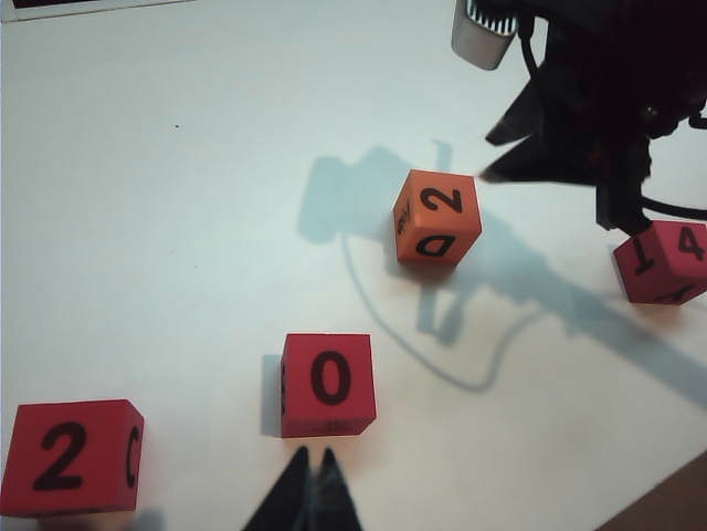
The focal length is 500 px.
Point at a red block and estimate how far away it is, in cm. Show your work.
Position in the image: (327, 398)
Endpoints: (328, 334), (328, 435)
Size in pixels = 435 − 334 = 101 px
Actual size ≈ 6.1 cm
Depth = focal length × actual size / size in pixels = 500 × 6.1 / 101 = 30.2 cm
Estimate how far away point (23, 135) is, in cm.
38.2
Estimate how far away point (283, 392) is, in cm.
29.8
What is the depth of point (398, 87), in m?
0.489
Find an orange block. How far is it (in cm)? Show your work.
Position in the image: (435, 210)
Endpoints: (434, 261), (441, 172)
Size in pixels = √((441 − 434)² + (261 − 172)²) = 89 px
Actual size ≈ 6.7 cm
Depth = focal length × actual size / size in pixels = 500 × 6.7 / 89 = 37.6 cm
